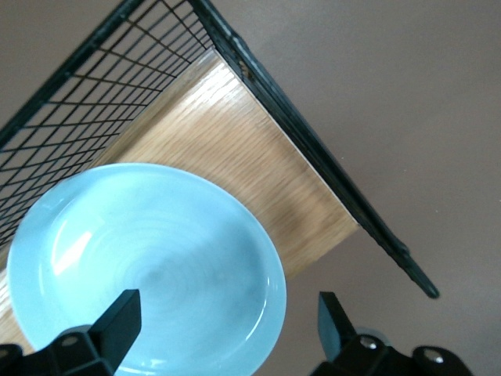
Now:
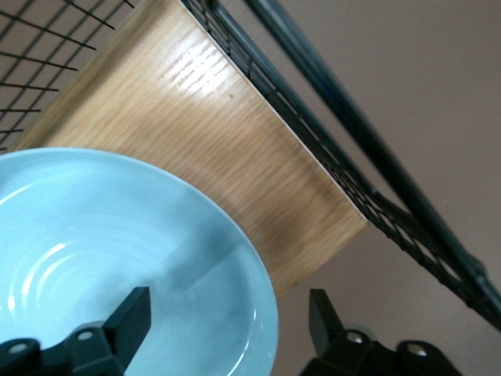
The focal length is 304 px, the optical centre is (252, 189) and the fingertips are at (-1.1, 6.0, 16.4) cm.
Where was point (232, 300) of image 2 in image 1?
[251, 281]
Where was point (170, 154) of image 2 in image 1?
[210, 168]
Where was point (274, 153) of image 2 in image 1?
[287, 170]
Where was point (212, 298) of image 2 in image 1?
[236, 277]
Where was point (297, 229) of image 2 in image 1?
[303, 228]
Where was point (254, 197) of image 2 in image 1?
[271, 202]
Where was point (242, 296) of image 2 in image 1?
[258, 278]
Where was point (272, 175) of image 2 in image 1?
[285, 186]
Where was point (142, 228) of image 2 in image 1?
[187, 222]
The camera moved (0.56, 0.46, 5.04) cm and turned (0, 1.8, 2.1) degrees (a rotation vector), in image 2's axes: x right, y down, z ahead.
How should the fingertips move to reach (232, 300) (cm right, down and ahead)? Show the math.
Same point in image 1: (251, 281)
Lens distortion: small
With the camera's turn undone = (251, 281) rotated by (0, -1.8, -2.1) degrees = (245, 281)
Parallax in y = 281 − 300 = -19 px
Pixels from centre = 281 − 189 = 92 px
Depth = (focal length × move down − pixels from centre × move ahead) / parallax = (304 × 0.46 − 92 × 5.04) / (-19) = (139.84 − 463.68) / (-19) = -323.84 / (-19) = 17.0 cm
Right of the camera = (x − centre x) × depth / focal length = (232 − 252) × 17.0 / 304 = -1.1 cm
Down from the camera = (y − centre y) × depth / focal length = (300 − 189) × 17.0 / 304 = 6.2 cm
Offset = (right, down, depth) − fingertips = (-1.1, 6.2, 17.0) − (-1.1, 6.0, 16.4) = (0.0, 0.2, 0.6) cm
Between the fingers? maybe
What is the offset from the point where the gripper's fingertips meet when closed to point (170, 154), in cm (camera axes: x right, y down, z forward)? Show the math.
Same point in image 1: (210, 168)
Lens distortion: small
With the camera's turn undone = (210, 168) rotated by (0, -1.8, -2.1) degrees = (199, 170)
Parallax in x = 199 − 170 = 29 px
Pixels from centre = 199 − 252 = -53 px
Depth = (focal length × move right − pixels from centre × move ahead) / parallax = (304 × 0.56 − (-53) × 5.04) / 29 = (170.24 − (-267.12)) / 29 = 437.36 / 29 = 15.1 cm
Right of the camera = (x − centre x) × depth / focal length = (170 − 252) × 15.1 / 304 = -4.1 cm
Down from the camera = (y − centre y) × depth / focal length = (154 − 189) × 15.1 / 304 = -1.7 cm
Offset = (right, down, depth) − fingertips = (-4.1, -1.7, 15.1) − (-1.1, 6.0, 16.4) = (-3.0, -7.7, -1.3) cm
Between the fingers? no
